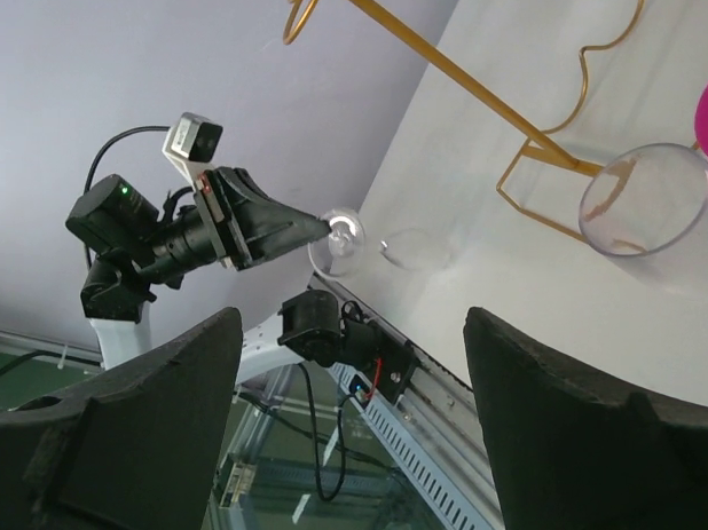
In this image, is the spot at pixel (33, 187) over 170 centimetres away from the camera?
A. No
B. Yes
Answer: A. No
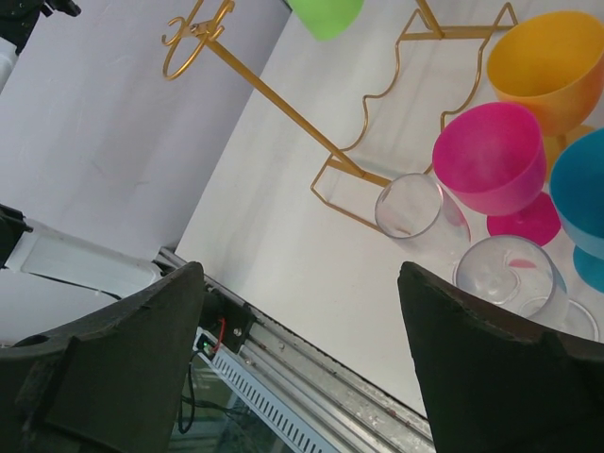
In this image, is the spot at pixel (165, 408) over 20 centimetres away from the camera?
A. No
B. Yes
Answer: A. No
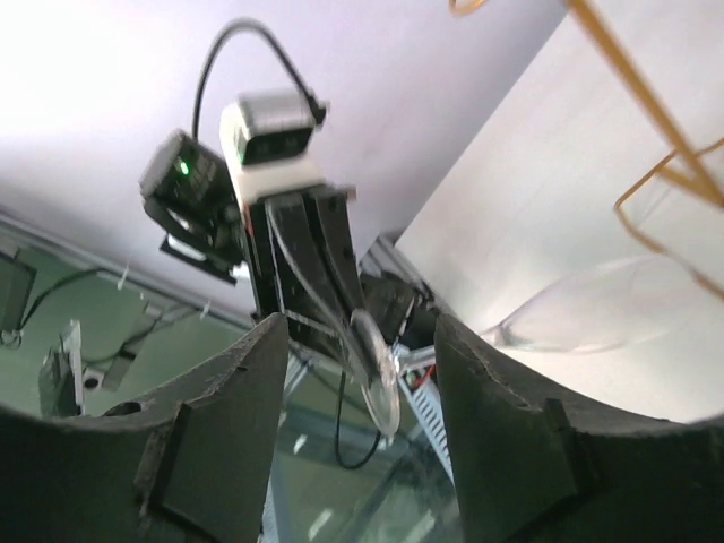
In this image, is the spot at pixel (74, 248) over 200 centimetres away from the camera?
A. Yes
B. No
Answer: B. No
